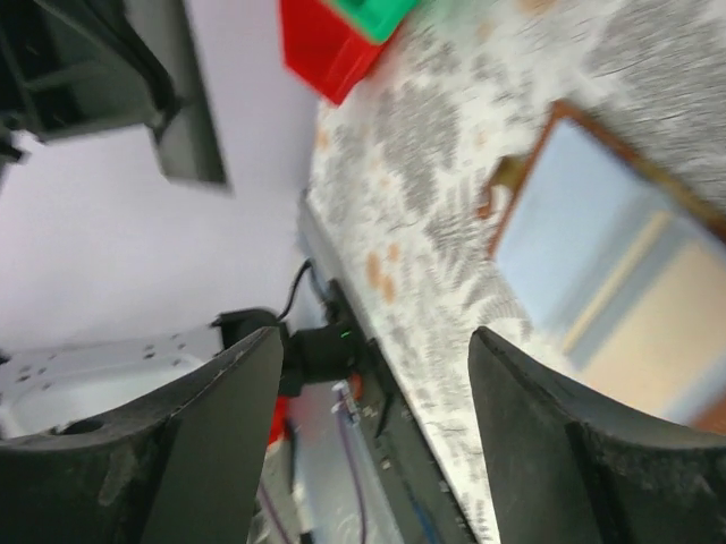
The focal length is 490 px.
### From this vantage point, how far off is the surface at (x=703, y=58)?
A: 18.0 centimeters B: 74.8 centimeters C: 28.9 centimeters D: 46.5 centimeters
A

### From this vantage point, how far off is the surface at (x=686, y=317)?
A: 11.2 centimeters B: 17.9 centimeters
B

### From this vantage point, how far off is the surface at (x=567, y=502)?
A: 21.6 centimeters B: 12.3 centimeters C: 38.1 centimeters D: 7.0 centimeters
D

### From this vantage point, how far off is the surface at (x=432, y=502)?
A: 89.0 centimeters B: 40.9 centimeters
B

### From this vantage point, how far off is the surface at (x=556, y=483)?
A: 7.4 centimeters B: 14.6 centimeters C: 29.0 centimeters D: 3.7 centimeters
A

